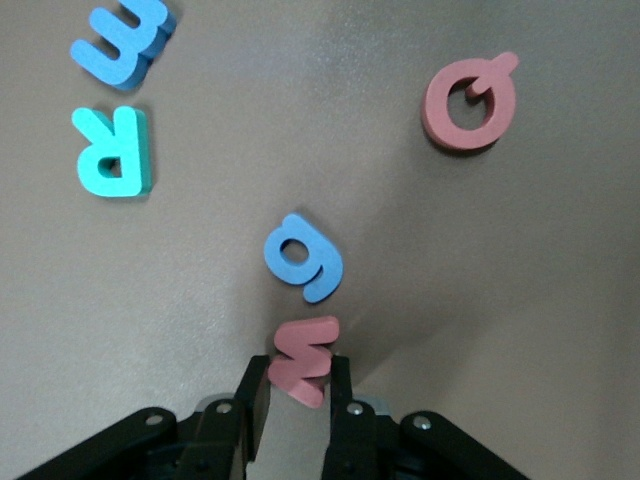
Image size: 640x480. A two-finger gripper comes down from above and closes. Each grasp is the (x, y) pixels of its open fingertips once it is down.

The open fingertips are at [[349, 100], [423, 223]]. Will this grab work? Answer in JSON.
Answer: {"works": false, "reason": "misses"}

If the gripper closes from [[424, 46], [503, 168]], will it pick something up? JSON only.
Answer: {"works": true}

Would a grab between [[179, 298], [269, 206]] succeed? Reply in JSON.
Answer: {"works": false, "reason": "slips"}

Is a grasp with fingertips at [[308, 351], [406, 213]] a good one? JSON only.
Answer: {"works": false, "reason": "slips"}

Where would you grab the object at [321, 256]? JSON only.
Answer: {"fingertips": [[268, 298], [345, 213]]}

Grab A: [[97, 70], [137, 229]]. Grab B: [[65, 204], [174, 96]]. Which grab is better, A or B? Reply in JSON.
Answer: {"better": "B", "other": "blocked"}

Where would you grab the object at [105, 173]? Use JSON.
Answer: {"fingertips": [[58, 154], [174, 151]]}

